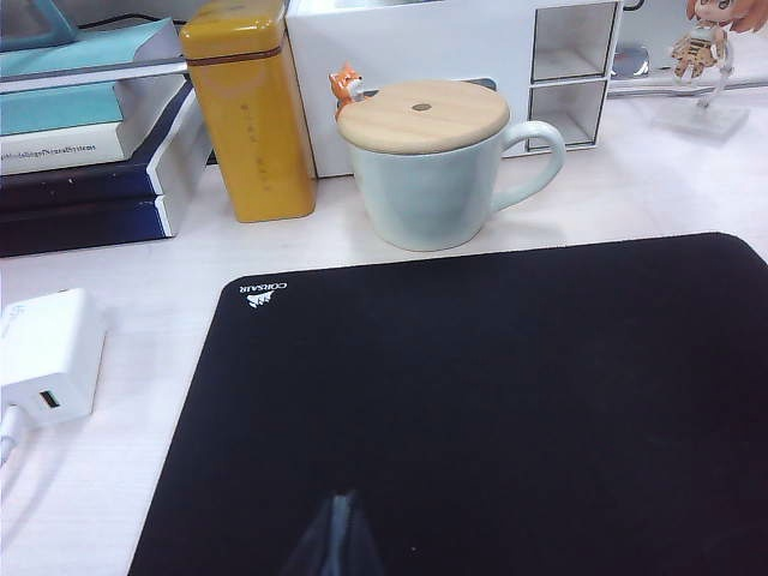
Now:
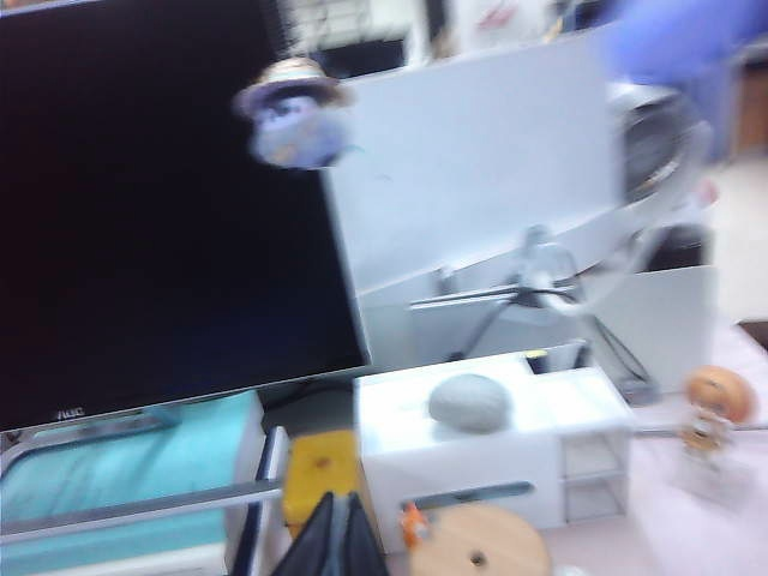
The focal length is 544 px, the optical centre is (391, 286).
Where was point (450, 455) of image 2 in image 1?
[398, 23]
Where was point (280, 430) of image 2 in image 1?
hidden
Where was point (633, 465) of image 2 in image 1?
[610, 114]
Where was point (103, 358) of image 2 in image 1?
out of view
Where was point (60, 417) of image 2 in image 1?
out of view
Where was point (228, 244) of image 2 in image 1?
out of view
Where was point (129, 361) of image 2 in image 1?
out of view
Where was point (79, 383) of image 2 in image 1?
out of view
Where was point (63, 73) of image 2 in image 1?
out of view
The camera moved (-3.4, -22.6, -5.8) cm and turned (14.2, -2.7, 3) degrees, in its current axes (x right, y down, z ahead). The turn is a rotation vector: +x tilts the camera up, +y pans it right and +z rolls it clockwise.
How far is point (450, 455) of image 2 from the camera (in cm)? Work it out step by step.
Same point in image 1: (398, 23)
Lens distortion: small
Without the rotation = (398, 23) rotated by (-14.2, 2.7, -3) degrees = (413, 173)
Disparity in y = 173 - 455 = -282 px
Pixels from centre = 173 - 286 = -113 px
Depth = (focal length * move down - pixels from centre * move ahead) / disparity = (544 * (-22.6) - (-113) * (-5.8)) / (-282) = (-12294.4 - 655.4) / (-282) = -12949.8 / (-282) = 45.9 cm
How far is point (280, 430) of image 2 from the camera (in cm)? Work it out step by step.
Same point in image 1: hidden, so can't triangulate
Estimated depth: about 63.1 cm
